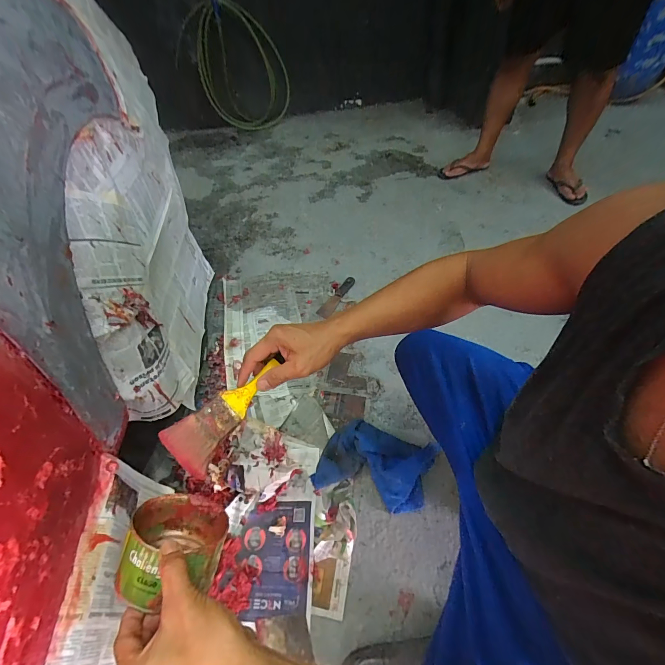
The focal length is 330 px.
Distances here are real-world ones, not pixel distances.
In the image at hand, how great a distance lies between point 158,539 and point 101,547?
17.6 centimetres

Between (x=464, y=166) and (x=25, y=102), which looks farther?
(x=464, y=166)

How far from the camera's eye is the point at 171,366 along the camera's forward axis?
0.783 metres

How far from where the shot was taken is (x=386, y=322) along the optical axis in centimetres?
44.4

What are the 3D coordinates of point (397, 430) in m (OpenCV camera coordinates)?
(0.170, 0.256, 0.866)

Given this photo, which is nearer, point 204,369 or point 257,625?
point 257,625

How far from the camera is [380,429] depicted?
0.871m

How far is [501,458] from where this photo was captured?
0.366 m

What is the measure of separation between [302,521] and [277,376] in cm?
48.3

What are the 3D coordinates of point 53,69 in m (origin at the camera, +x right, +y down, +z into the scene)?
(-0.460, -0.434, 0.549)

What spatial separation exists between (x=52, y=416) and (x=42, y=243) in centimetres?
23.0

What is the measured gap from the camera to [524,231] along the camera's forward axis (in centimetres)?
135.9

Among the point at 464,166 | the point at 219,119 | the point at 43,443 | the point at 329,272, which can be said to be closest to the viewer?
the point at 43,443

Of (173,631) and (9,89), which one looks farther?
(9,89)

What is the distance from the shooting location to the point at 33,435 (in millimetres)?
404

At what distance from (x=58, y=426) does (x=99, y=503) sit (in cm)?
15.5

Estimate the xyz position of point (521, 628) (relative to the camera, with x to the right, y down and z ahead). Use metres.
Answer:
(0.189, 0.296, 0.333)

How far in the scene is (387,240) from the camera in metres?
1.325

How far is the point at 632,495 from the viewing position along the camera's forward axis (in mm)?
191

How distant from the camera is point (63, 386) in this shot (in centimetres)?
45.7

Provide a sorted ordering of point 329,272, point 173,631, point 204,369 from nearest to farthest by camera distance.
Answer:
point 173,631
point 204,369
point 329,272

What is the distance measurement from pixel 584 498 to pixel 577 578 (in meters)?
0.050

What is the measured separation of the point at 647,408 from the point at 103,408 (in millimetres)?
664
